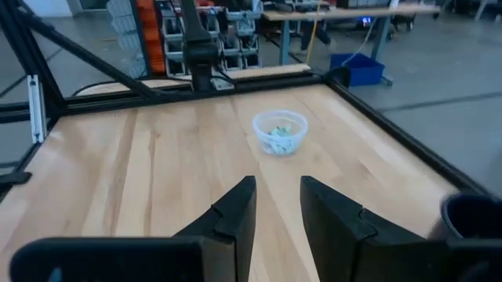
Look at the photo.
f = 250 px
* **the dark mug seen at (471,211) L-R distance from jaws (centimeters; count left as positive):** -25.0
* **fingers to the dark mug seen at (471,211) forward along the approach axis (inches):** 6.1
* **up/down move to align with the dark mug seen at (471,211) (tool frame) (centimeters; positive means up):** -12.7
